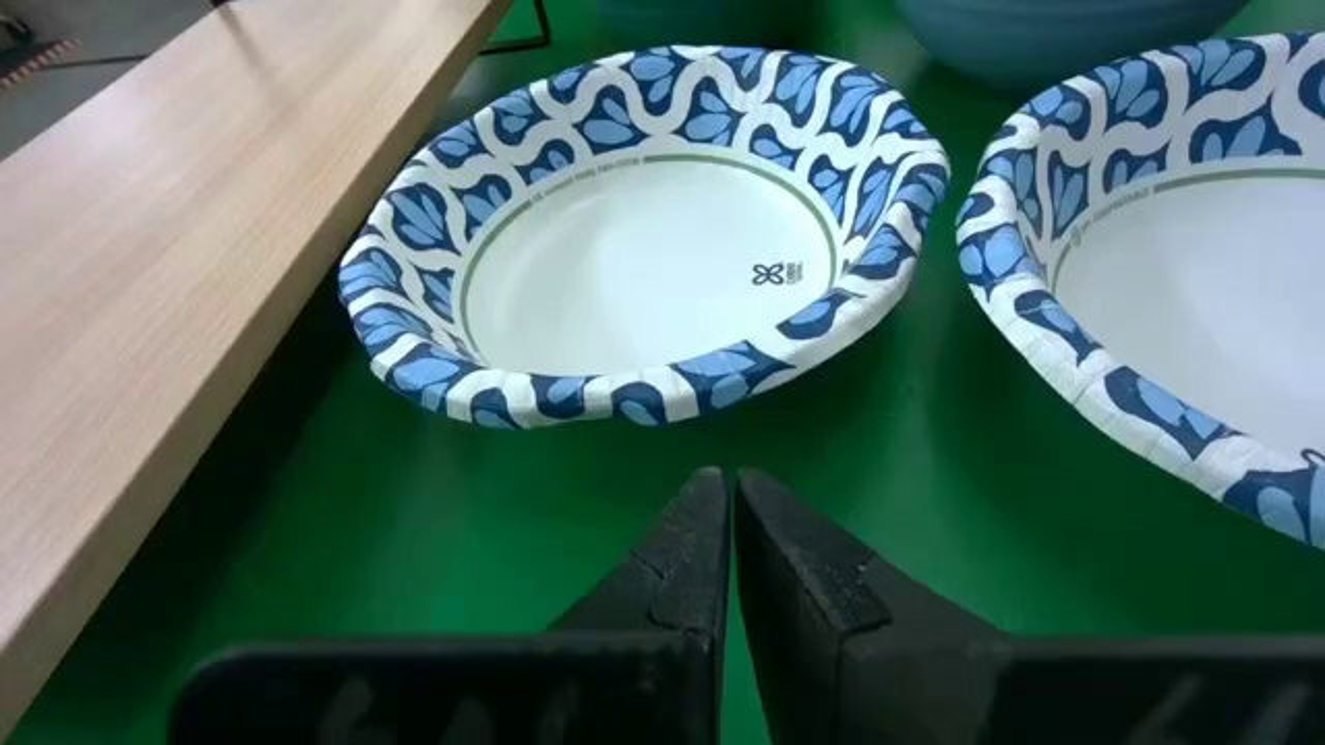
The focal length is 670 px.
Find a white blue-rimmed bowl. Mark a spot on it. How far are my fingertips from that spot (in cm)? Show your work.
Where the fingertips would meet: at (730, 496), depth ≈ 11.0 cm
White blue-rimmed bowl: at (636, 245), depth ≈ 24.2 cm
Ahead = object depth - fingertip depth = 24.2 - 11.0 = 13.2 cm
Right of the fingertips ≈ -2.2 cm
Down from the fingertips ≈ -6.7 cm
Total distance = √(ahead² + right² + down²) = √(13.2² + (-2.2)² + (-6.7)²) = 15.0 cm
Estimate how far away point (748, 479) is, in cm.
10.0
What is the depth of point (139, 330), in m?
0.188
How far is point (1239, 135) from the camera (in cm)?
19.3
